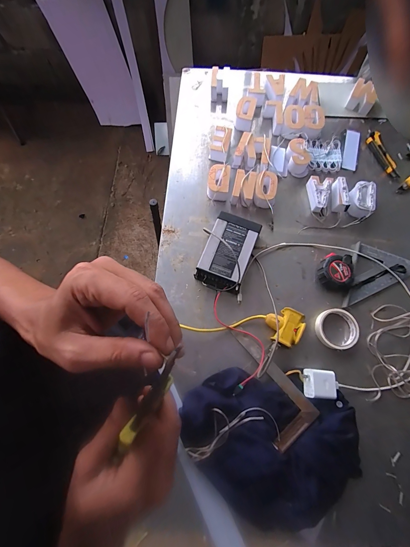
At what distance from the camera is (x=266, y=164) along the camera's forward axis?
27.37 inches

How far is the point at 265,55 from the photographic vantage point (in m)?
1.39

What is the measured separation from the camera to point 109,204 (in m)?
1.58

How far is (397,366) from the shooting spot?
587 millimetres

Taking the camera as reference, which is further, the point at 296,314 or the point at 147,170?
the point at 147,170

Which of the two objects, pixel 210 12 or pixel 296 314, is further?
pixel 210 12

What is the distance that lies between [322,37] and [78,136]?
1589mm

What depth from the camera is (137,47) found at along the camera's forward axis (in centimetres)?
135.6

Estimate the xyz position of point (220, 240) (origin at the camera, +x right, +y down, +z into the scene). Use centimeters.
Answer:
(3.6, -7.9, 61.8)

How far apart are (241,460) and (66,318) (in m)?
0.50

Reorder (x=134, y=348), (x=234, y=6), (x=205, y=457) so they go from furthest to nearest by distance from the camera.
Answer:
(x=234, y=6) → (x=205, y=457) → (x=134, y=348)

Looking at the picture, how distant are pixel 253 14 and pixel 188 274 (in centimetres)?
142.8

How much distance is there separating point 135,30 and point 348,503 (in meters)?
1.96

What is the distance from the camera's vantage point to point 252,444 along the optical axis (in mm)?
520

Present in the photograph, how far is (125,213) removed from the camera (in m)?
1.57

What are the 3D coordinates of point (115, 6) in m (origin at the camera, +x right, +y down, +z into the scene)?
(-0.424, -1.264, 1.201)

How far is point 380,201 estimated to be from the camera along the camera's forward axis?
0.71 meters

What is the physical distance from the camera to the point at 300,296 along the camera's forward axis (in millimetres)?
656

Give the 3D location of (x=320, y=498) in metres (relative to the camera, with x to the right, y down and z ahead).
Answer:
(0.216, 0.420, 0.493)

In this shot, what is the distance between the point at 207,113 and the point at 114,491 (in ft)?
2.94

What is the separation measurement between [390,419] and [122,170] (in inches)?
67.66

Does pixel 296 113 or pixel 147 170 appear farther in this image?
pixel 147 170

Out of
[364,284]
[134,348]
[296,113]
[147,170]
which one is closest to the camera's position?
[134,348]
